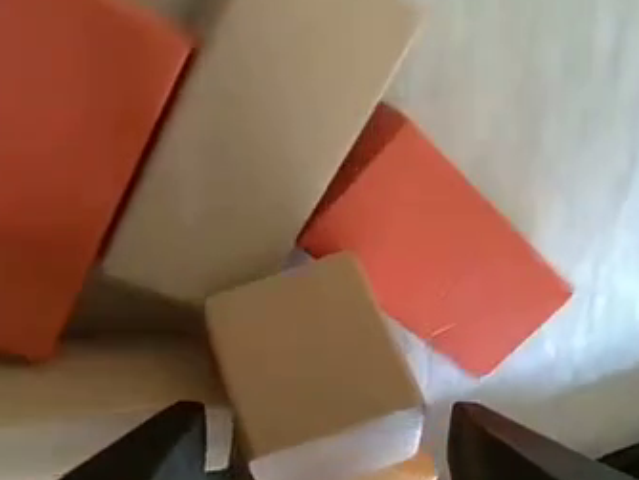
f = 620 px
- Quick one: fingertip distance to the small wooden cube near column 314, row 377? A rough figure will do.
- approx. 0.02 meters
